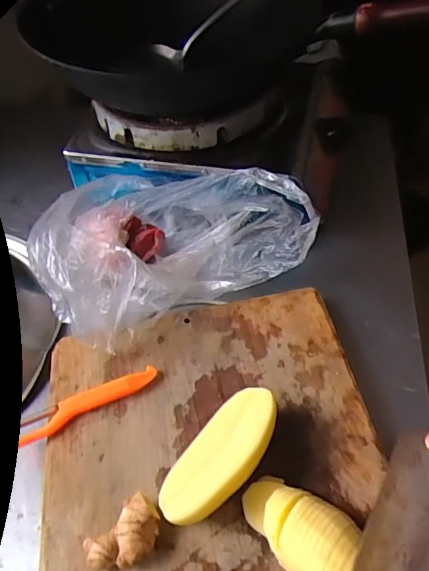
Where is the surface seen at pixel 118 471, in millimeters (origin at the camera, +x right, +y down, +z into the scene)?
(-91, 177, 432)

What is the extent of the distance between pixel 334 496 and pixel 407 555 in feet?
0.422

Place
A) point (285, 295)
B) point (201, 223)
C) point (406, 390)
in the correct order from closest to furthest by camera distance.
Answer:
1. point (406, 390)
2. point (285, 295)
3. point (201, 223)

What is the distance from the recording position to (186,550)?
385mm

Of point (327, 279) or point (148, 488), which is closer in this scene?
point (148, 488)

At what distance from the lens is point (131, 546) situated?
0.370m

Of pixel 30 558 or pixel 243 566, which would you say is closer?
pixel 243 566

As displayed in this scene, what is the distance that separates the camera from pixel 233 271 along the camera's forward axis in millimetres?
561

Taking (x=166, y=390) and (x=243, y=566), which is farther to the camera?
(x=166, y=390)

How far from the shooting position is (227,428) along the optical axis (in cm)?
41.4

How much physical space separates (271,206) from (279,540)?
1.042 ft

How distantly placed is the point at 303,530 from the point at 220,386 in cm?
16.8

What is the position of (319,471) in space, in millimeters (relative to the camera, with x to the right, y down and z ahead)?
(96, 170, 414)

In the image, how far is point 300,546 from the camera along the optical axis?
343 millimetres

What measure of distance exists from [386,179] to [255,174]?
1.011ft

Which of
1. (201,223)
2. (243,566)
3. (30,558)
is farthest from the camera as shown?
(201,223)

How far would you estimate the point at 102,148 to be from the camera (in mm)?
624

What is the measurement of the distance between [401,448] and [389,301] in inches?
9.85

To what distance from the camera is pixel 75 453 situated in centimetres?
44.6

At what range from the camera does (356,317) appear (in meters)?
0.543

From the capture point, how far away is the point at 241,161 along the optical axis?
597 millimetres

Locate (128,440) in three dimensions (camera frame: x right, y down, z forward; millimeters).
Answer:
(-85, 154, 450)

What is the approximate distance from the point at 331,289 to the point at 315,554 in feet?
1.009
